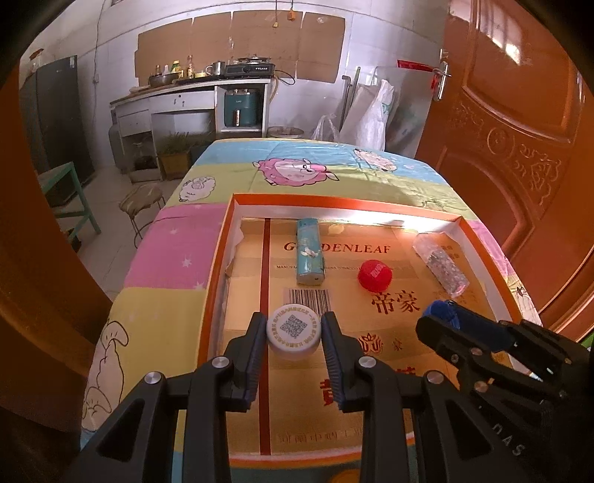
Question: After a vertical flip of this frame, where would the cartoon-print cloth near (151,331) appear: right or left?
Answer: left

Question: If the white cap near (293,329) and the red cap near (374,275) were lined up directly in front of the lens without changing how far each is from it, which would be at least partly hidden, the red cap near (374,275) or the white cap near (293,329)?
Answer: the red cap

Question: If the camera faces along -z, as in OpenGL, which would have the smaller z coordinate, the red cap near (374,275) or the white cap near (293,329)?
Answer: the red cap

